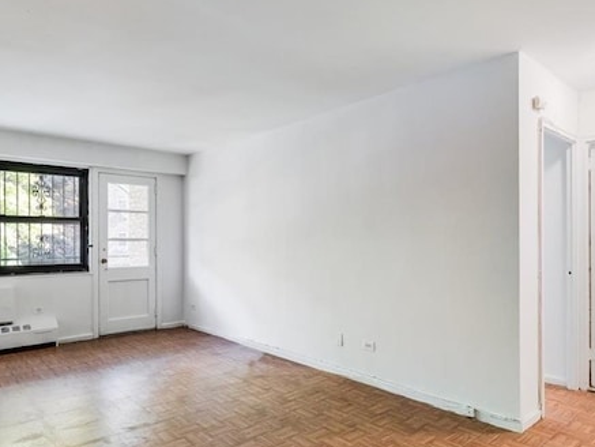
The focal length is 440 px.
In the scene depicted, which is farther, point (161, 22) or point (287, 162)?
point (287, 162)

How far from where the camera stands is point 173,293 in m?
6.30

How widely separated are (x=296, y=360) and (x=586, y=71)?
3494 mm

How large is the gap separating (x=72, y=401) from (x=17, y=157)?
302 centimetres

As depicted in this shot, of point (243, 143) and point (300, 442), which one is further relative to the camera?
point (243, 143)

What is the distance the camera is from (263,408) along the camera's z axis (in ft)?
10.6

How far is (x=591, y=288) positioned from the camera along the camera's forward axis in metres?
3.70

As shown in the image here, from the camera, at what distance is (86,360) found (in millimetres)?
4514

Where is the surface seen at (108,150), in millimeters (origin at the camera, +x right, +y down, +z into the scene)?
(-2449, -938, 5566)

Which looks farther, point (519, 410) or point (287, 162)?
point (287, 162)

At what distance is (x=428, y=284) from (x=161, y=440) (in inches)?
85.5

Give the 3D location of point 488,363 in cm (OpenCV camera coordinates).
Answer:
(130, 96, 301)

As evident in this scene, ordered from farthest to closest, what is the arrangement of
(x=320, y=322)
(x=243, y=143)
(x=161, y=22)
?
(x=243, y=143), (x=320, y=322), (x=161, y=22)

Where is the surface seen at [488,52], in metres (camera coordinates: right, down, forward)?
(1.25, -1.12, 2.94)

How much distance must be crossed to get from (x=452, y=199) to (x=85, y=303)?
461 cm

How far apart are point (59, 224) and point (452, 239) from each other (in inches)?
184

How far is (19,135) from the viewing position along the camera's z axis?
4886mm

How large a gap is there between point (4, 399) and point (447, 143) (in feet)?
13.0

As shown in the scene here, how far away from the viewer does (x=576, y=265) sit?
12.1 feet

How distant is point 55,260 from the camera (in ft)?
17.6

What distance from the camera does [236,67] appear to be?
10.3 feet

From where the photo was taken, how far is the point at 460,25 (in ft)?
8.42

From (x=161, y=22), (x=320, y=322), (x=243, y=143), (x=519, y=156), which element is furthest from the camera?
(x=243, y=143)
